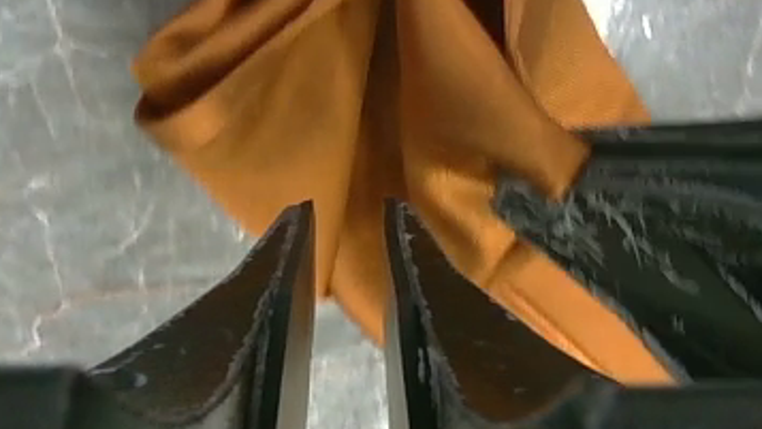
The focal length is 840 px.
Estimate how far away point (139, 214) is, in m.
0.189
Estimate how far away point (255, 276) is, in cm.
10.9
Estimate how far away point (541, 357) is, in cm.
8.3
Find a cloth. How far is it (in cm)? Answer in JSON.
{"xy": [417, 101], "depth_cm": 14.6}
